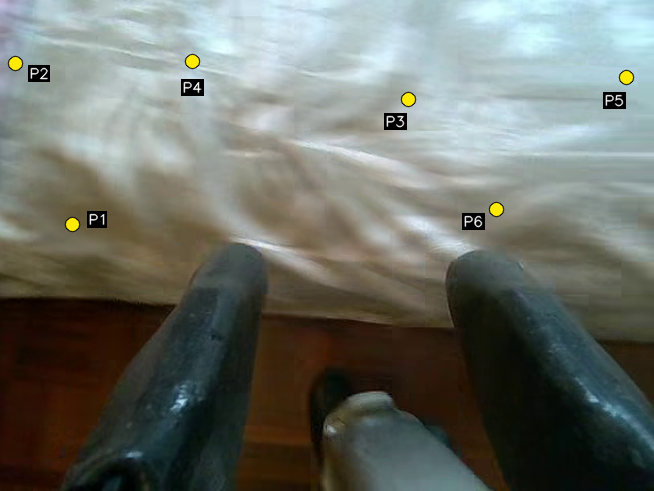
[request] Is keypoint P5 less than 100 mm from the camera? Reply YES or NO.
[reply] NO.
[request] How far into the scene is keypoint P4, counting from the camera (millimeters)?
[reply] 270 mm.
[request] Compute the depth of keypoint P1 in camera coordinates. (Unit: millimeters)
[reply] 269 mm.
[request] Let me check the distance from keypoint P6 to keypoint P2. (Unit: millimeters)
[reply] 330 mm.
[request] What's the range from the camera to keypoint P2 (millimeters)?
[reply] 274 mm.
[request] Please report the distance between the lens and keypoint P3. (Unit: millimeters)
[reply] 268 mm.
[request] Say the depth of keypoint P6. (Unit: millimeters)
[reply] 259 mm.
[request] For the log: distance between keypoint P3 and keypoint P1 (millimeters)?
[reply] 235 mm.
